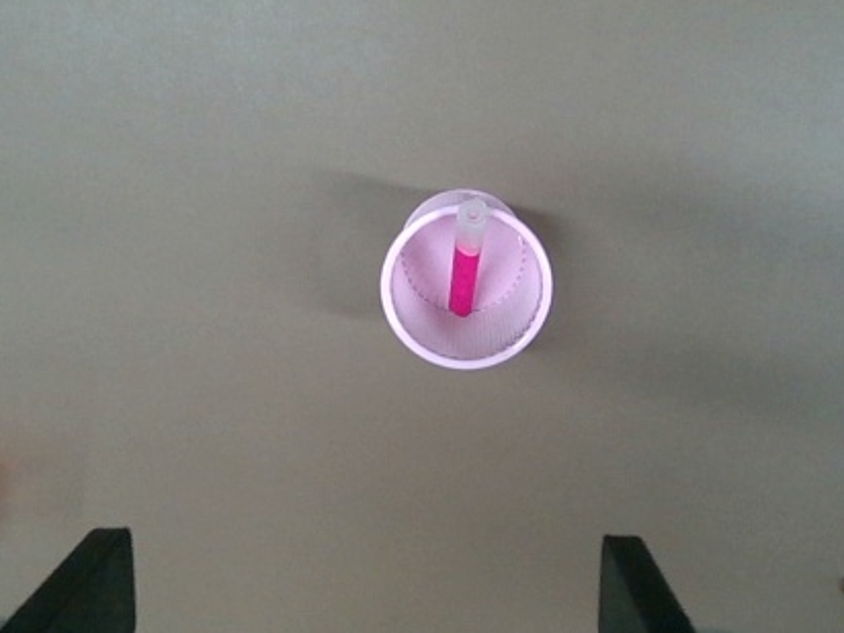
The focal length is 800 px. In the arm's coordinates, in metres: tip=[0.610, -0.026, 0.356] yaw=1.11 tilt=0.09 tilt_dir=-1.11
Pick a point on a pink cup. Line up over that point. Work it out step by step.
Pink cup: at (463, 281)
Going straight down, the gripper lands at: (432, 290)
Gap right in the picture ≈ 0.020 m
Gap up in the picture ≈ 0.013 m
Picture right, in the arm's axes = (cos(yaw), sin(yaw)) = (cos(1.11), sin(1.11)) = (0.445, 0.896)
Picture up, in the arm's axes = (-sin(yaw), cos(yaw)) = (-0.896, 0.445)
Move = gap right × picture right + gap up × picture up = 0.020 × (0.445, 0.896) + 0.013 × (-0.896, 0.445) = (-0.003, 0.024) m
New position = tip + move = (0.610, -0.026) + (-0.003, 0.024) = (0.607, -0.002) m
Length of the move = √((-0.003)² + 0.024²) = 0.024 m
Lined up before the move (within 0.02 m)? 0.024 ≥ 0.02, so no
